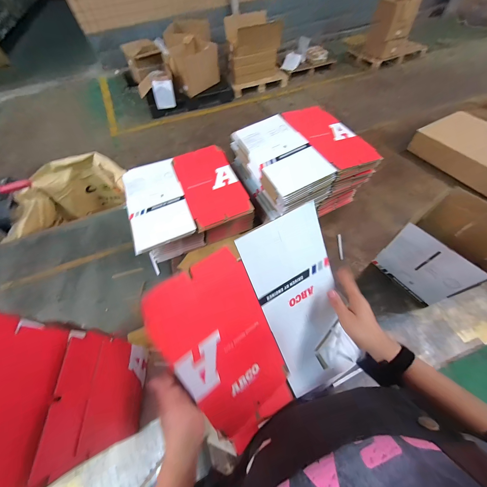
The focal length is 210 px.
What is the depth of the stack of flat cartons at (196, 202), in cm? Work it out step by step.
Endpoints: (133, 248), (247, 192)
Actual size ≈ 43.5 cm
Apparent size = √((247 - 133)² + (248 - 192)²) = 127 px
Depth = focal length · actual size / apparent size = 210 · 43.5 / 127 = 71.9 cm
